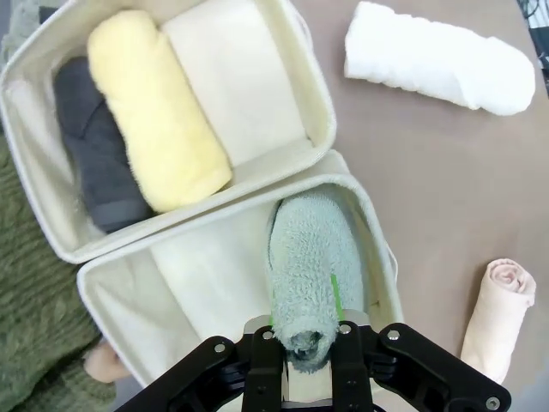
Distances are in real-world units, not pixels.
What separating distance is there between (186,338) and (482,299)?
0.399 metres

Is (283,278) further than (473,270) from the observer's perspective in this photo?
No

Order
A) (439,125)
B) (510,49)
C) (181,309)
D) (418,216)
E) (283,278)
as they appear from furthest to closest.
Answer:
1. (181,309)
2. (418,216)
3. (439,125)
4. (510,49)
5. (283,278)

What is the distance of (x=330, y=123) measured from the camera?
0.654 ft

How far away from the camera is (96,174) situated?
27.8cm

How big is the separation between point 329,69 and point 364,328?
0.951 feet

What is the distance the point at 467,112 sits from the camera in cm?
31.0

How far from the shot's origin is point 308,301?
0.109 meters

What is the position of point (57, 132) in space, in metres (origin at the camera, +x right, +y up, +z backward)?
(-0.245, 0.087, -0.285)

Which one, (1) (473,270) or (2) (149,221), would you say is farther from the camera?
(1) (473,270)

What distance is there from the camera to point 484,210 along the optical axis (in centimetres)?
34.0

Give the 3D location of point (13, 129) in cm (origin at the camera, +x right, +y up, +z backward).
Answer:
(-26.3, 8.1, -22.7)

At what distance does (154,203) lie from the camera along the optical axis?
28.2 cm

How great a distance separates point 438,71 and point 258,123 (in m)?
0.194

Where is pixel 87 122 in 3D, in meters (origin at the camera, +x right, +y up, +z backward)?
(-0.193, 0.090, -0.273)

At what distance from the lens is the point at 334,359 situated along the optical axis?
0.087m

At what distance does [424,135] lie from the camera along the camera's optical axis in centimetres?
32.4

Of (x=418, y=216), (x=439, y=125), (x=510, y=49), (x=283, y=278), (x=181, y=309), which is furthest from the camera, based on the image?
(x=181, y=309)

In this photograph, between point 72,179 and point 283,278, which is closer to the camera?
point 283,278

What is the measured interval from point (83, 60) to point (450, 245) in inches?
19.29

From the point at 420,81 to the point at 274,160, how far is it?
0.162m

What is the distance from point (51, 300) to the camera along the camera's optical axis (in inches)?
11.92

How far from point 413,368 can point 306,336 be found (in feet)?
0.127
